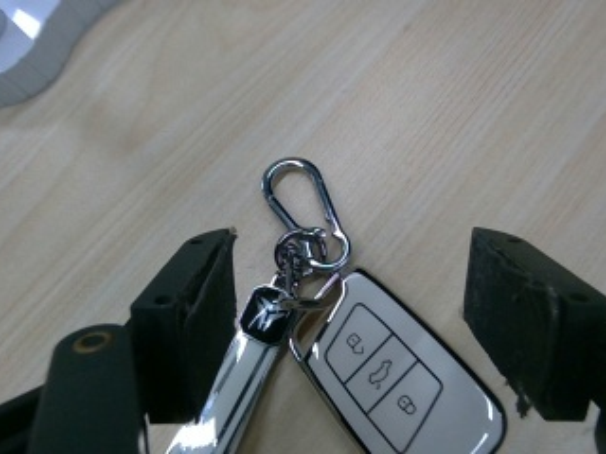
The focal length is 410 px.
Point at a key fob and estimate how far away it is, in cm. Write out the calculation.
Location: (404, 394)
Edges: (353, 433), (441, 341)
Span in pixels = √((441 − 353)² + (433 − 341)²) = 127 px
True span ≈ 3.7 cm
Distance = focal length × true span ÷ span in pixels = 410 × 3.7 ÷ 127 = 11.9 cm
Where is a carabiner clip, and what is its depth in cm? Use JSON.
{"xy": [288, 165], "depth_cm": 15.3}
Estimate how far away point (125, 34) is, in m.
0.176
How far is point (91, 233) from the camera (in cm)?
15.4
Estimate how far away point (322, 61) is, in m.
0.165
